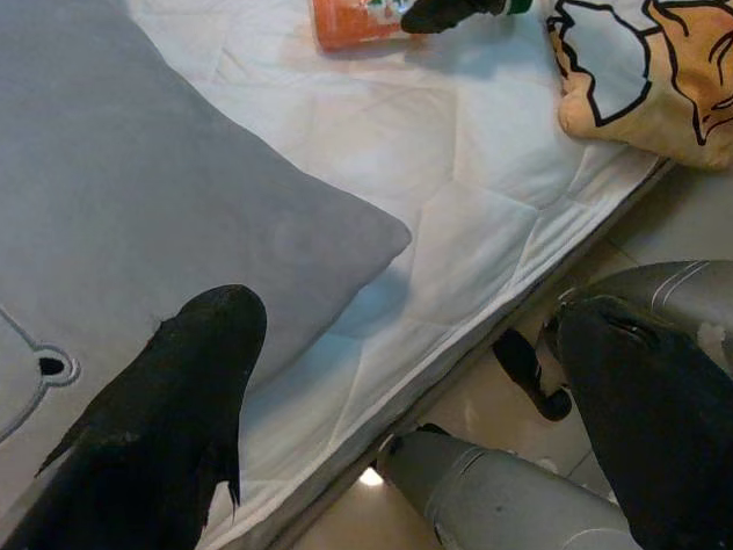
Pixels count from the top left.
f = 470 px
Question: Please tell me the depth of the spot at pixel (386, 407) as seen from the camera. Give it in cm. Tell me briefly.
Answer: Looking through the camera, the spot at pixel (386, 407) is about 40.7cm away.

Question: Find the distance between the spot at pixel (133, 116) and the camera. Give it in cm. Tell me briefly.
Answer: The distance from the camera to the spot at pixel (133, 116) is 22.6cm.

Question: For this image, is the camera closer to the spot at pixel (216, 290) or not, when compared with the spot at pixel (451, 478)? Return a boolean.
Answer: true

